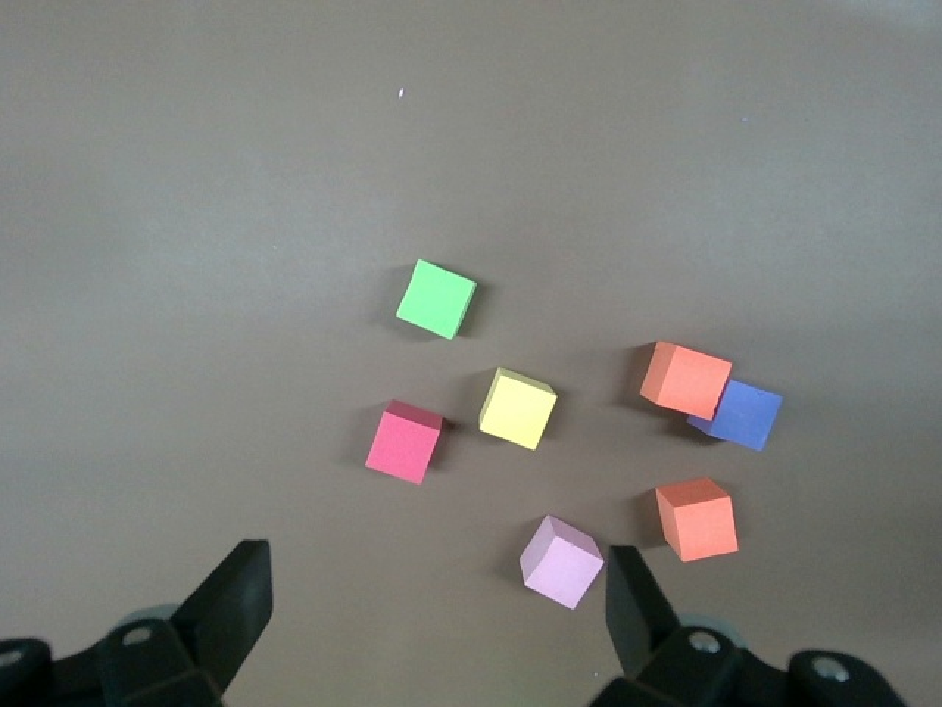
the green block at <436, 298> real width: 6.0 centimeters
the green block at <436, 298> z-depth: 55.5 centimeters
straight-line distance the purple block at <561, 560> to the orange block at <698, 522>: 14.7 centimeters
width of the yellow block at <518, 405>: 6.3 centimeters
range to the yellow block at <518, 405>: 56.4 centimeters
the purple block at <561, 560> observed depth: 58.5 centimeters
